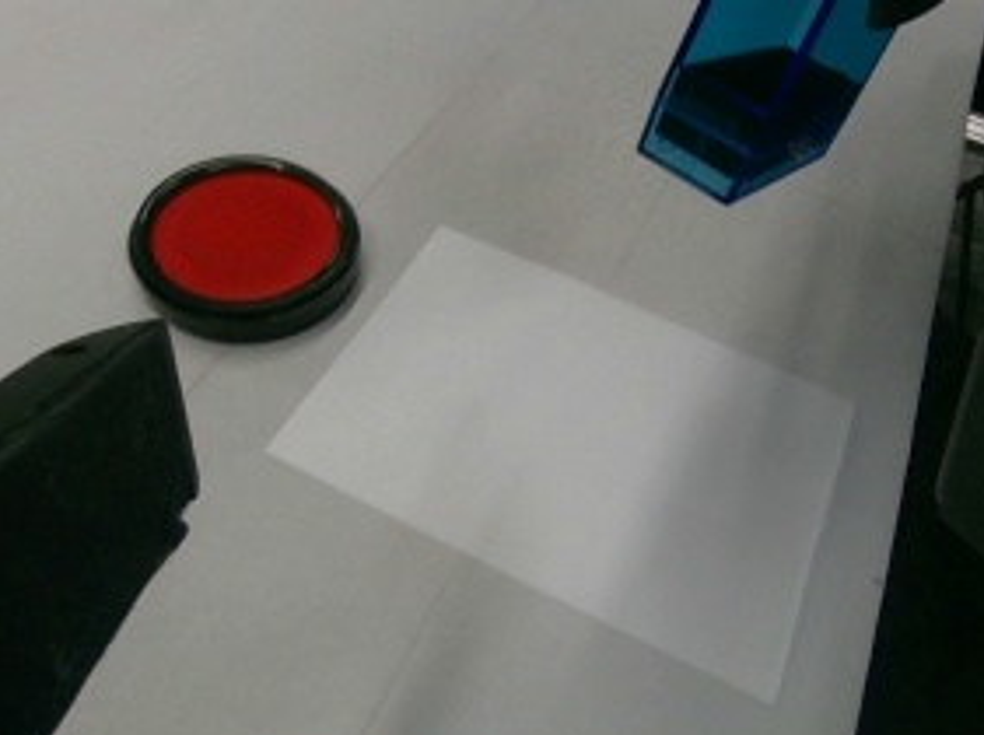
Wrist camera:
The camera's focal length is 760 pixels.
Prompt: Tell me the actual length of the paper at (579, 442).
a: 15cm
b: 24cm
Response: a

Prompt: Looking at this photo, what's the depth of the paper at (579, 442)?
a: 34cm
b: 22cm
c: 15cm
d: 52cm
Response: b

